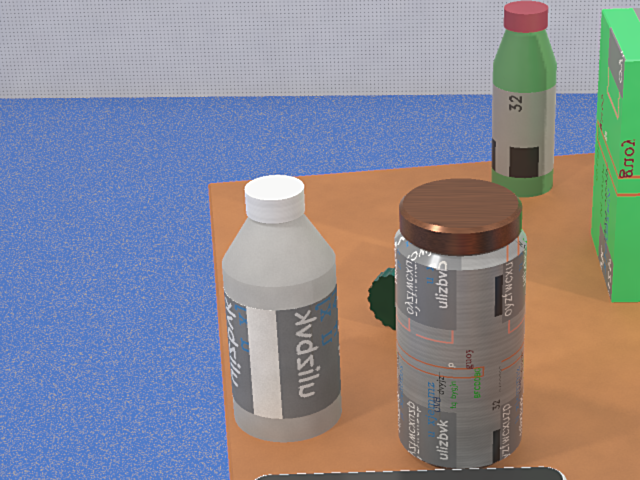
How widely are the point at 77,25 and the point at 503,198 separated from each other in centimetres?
284.4

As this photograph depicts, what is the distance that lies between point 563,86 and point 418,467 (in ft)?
8.989

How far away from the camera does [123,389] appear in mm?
2331

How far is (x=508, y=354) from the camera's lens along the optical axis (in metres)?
0.711

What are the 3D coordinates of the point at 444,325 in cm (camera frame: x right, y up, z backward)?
(6.0, -4.1, -69.6)

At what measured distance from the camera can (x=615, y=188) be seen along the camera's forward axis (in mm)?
859

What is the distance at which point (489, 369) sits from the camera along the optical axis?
708mm

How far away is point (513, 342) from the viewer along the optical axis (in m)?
0.711

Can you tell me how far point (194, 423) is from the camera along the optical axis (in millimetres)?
2236

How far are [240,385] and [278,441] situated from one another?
0.036 meters

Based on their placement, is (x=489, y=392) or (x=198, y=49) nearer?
(x=489, y=392)

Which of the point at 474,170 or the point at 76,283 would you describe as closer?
the point at 474,170

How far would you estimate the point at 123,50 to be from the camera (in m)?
3.443

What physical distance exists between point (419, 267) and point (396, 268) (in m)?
0.023

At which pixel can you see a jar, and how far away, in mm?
[460, 322], 693 mm

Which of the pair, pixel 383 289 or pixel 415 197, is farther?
pixel 383 289

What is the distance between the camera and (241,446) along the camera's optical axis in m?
0.767

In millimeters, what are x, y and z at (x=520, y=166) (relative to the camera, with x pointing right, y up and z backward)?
(140, 51, -1014)
